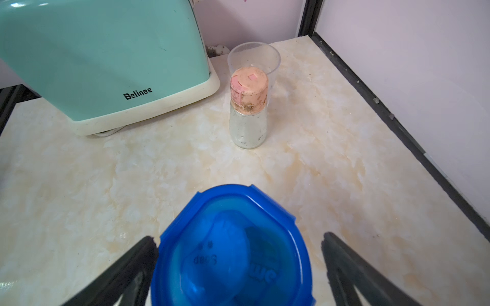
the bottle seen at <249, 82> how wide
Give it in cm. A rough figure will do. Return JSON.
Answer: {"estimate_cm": 5}
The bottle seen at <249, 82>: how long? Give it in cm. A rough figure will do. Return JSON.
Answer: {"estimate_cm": 12}
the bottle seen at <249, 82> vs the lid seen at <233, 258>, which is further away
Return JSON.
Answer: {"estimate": "bottle"}
